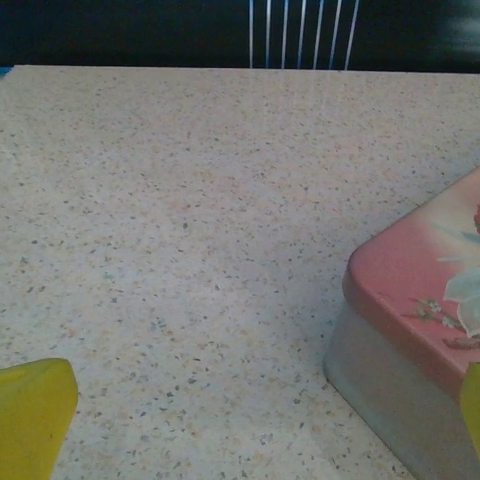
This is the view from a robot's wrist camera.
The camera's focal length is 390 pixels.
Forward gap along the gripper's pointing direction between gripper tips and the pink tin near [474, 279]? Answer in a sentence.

Counting only the direction the gripper points, the pink tin near [474, 279] is ahead of the jaw tips by 0.048m.

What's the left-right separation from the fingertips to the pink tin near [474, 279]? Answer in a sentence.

For the fingers to line up with the pink tin near [474, 279], the hand should shift 0.072m right.

